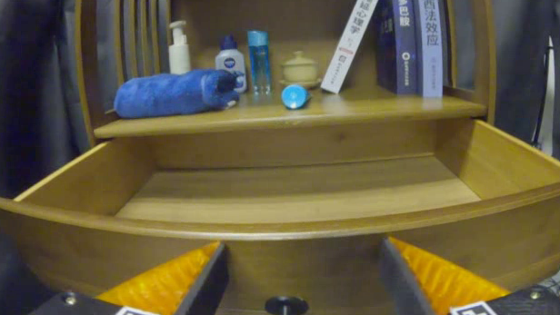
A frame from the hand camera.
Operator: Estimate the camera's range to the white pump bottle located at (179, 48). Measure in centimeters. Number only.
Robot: 53.3
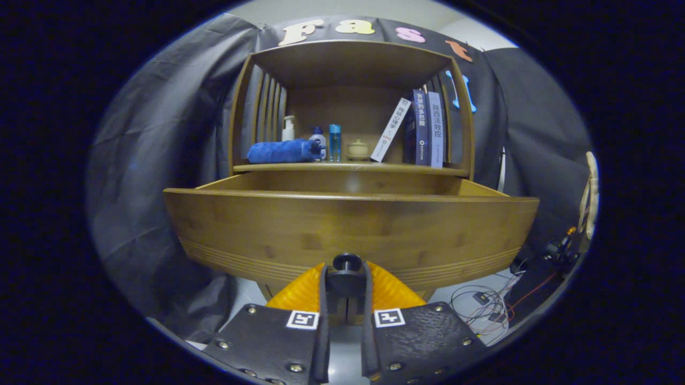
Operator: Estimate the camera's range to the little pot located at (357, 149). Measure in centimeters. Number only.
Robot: 54.6
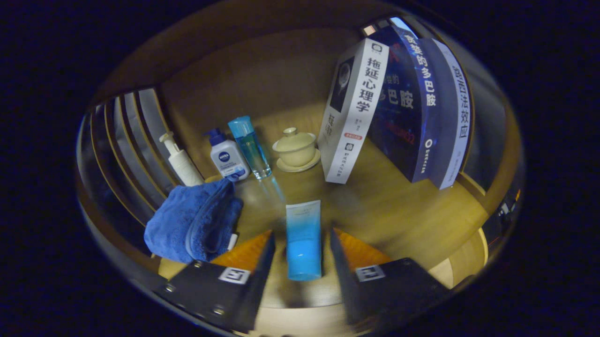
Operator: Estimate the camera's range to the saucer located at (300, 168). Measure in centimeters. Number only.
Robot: 27.1
